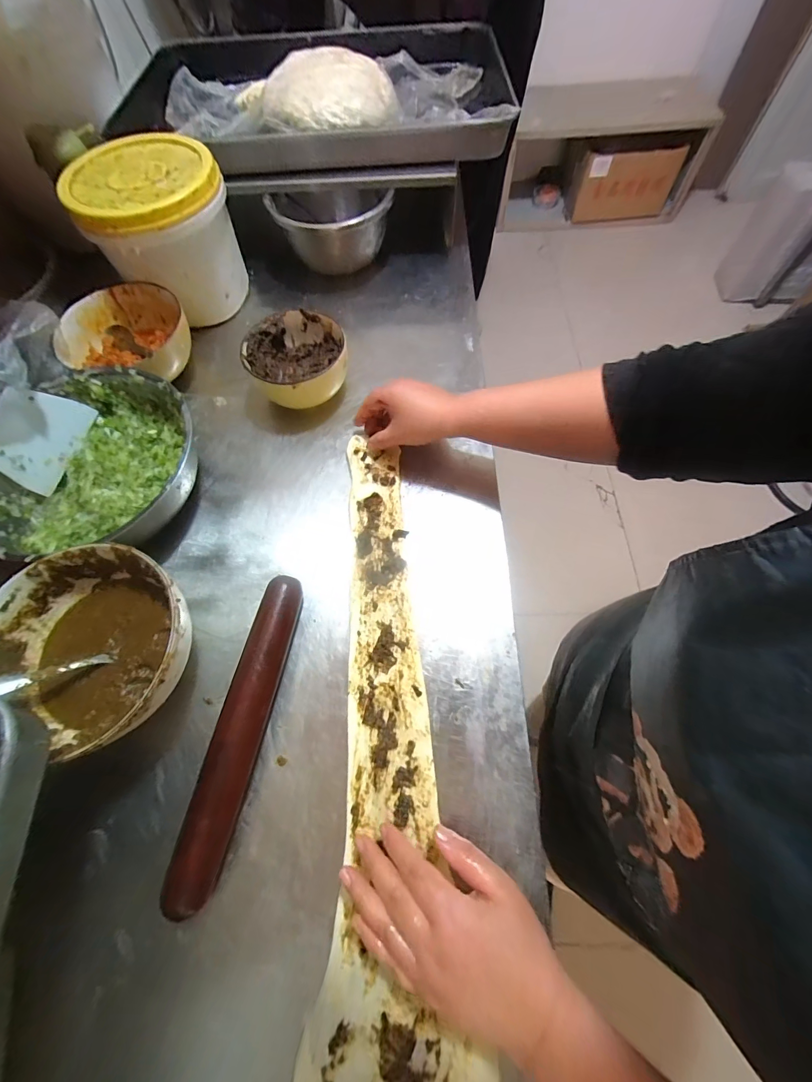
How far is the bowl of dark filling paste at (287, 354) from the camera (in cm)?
49.8
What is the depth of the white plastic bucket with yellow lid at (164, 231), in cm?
53.2
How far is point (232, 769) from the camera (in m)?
0.33
